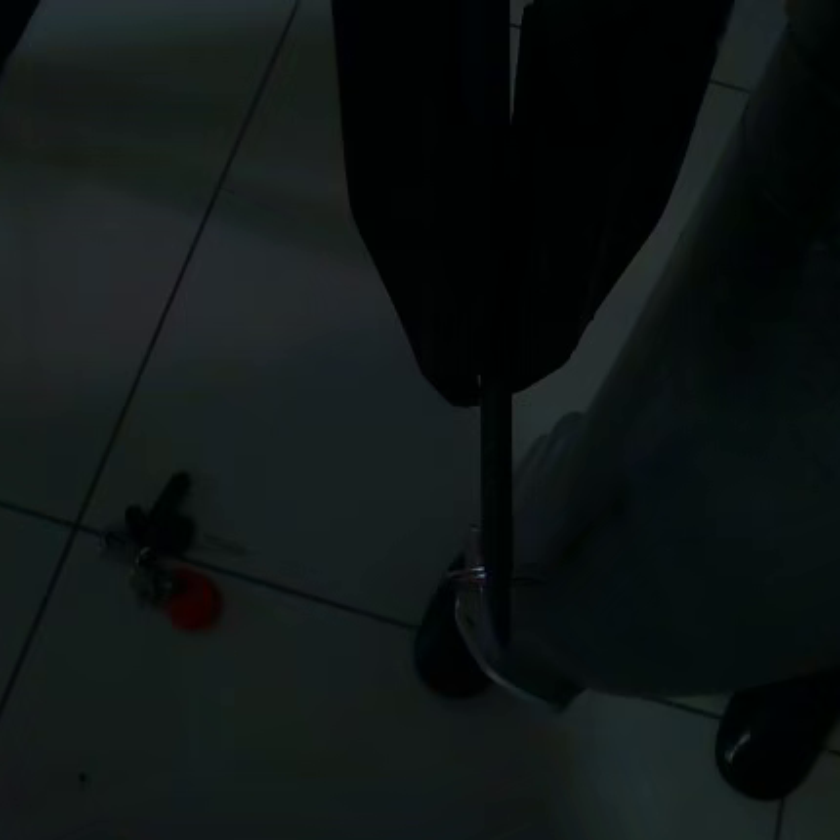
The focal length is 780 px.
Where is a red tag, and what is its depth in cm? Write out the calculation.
Pixel: (194, 610)
Edge pixels: (193, 571), (193, 630)
Span in pixels = 630 - 571 = 59 px
True span: about 4.3 cm
Distance = focal length * true span / span in pixels = 780 * 4.3 / 59 = 56.8 cm
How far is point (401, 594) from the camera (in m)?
0.58
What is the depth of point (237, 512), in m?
0.59
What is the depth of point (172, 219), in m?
0.67
